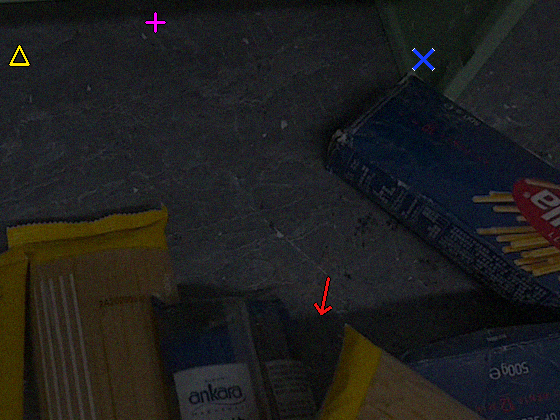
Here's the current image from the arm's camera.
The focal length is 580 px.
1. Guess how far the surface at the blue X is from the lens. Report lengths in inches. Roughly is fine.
17 in
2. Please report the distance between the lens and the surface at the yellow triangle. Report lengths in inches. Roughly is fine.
15 in
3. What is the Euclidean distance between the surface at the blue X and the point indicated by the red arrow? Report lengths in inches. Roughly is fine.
7 in
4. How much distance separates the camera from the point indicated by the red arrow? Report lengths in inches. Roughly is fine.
14 in
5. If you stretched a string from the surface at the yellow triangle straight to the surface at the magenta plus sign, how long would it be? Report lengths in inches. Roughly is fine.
4 in
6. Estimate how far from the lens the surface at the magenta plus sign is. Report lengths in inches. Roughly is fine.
17 in
